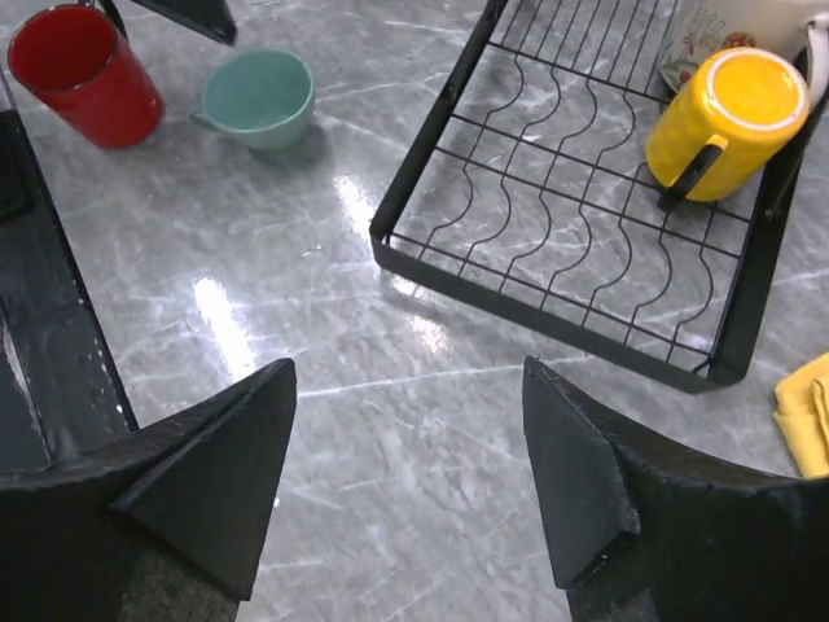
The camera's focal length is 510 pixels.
Which side of the glossy yellow mug at <744, 103>, right or left as the camera sees it, would you poke so that it slides farther from the teal-glazed mug at <257, 97>? Answer: left
Copying the photo's arrangement of the teal-glazed mug at <257, 97> and the glossy yellow mug at <744, 103> onto a shelf, which side would the glossy yellow mug at <744, 103> occupy, right or left? Answer: right
